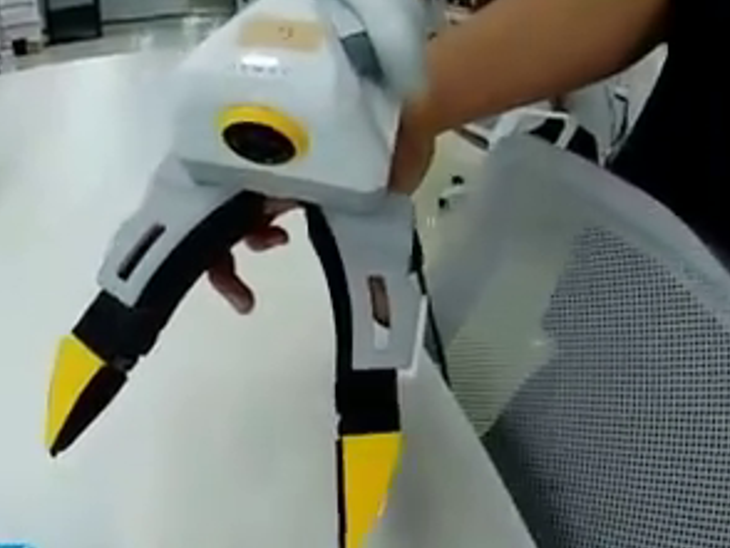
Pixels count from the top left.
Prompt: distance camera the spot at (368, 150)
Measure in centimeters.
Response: Approximately 16.0 centimeters.

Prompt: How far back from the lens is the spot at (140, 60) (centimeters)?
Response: Approximately 131.6 centimeters.

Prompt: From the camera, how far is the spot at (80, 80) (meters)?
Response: Approximately 1.091 meters.

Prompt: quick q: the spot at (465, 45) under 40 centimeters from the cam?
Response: Yes.

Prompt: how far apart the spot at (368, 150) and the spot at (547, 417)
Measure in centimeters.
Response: Approximately 23.7 centimeters.

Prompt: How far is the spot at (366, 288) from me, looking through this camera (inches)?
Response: Approximately 7.4 inches.

